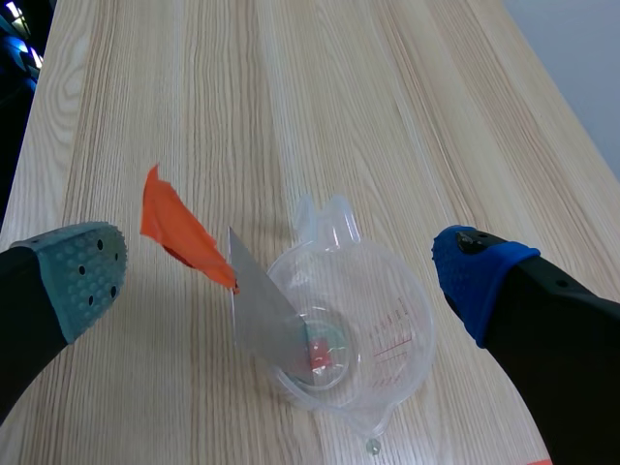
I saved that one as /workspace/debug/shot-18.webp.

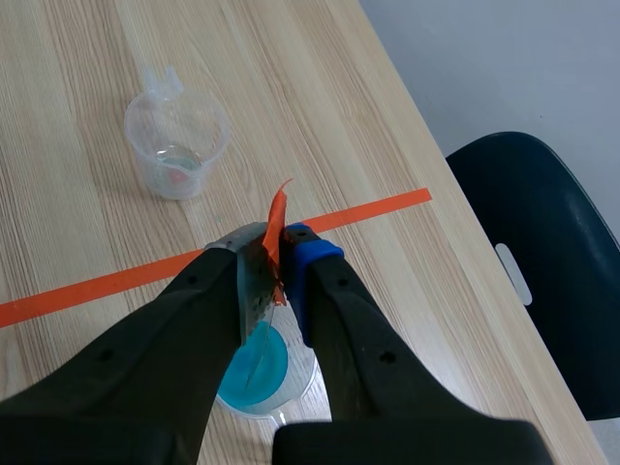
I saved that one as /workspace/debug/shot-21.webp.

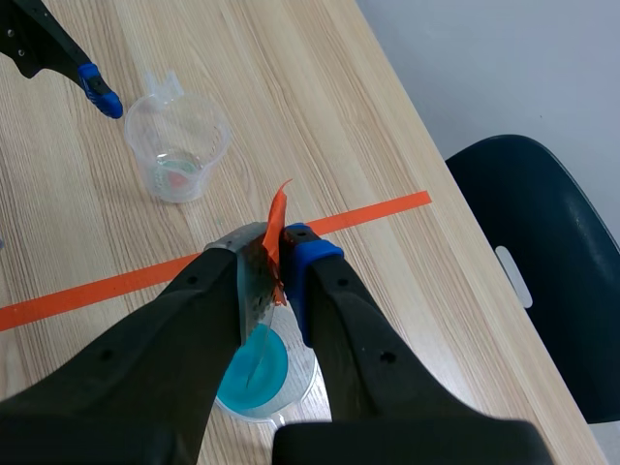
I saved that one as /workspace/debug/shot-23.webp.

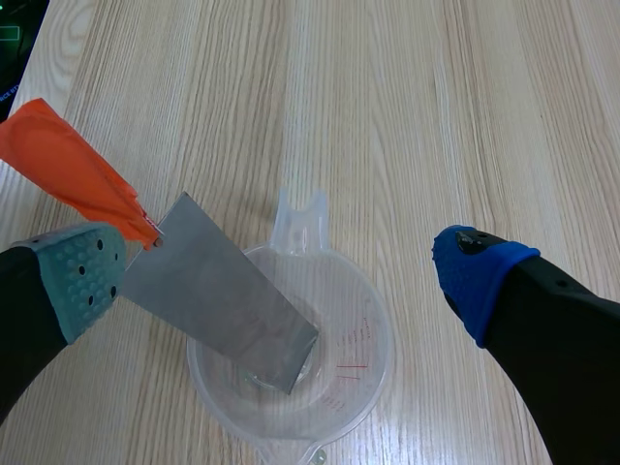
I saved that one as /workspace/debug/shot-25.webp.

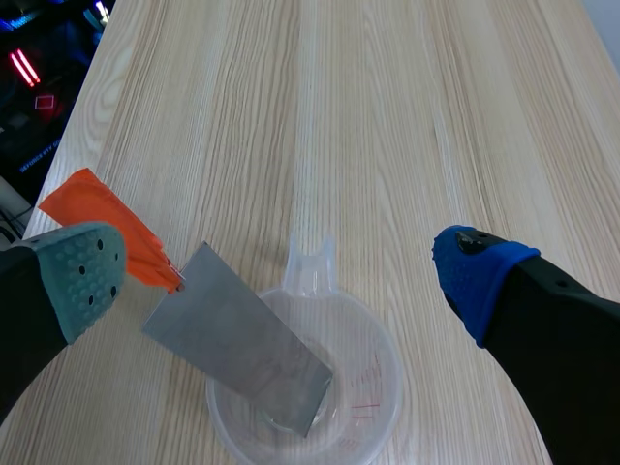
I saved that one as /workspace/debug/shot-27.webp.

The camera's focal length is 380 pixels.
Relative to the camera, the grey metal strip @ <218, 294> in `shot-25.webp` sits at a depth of 173 mm.
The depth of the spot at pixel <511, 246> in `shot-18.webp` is 87 mm.
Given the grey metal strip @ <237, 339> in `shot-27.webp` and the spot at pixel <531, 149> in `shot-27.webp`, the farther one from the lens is the spot at pixel <531, 149> in `shot-27.webp`.
